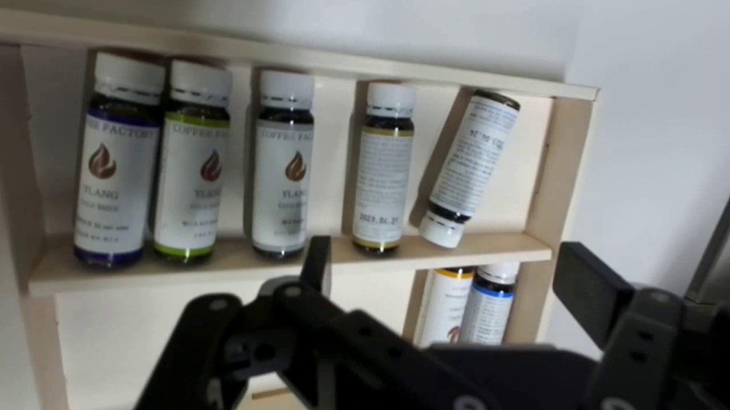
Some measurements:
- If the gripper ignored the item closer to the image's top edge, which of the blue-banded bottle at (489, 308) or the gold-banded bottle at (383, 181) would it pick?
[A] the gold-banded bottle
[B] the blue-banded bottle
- [B] the blue-banded bottle
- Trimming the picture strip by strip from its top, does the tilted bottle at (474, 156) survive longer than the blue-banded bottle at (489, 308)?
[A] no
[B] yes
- [A] no
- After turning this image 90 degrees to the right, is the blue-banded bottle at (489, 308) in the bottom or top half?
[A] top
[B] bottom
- [B] bottom
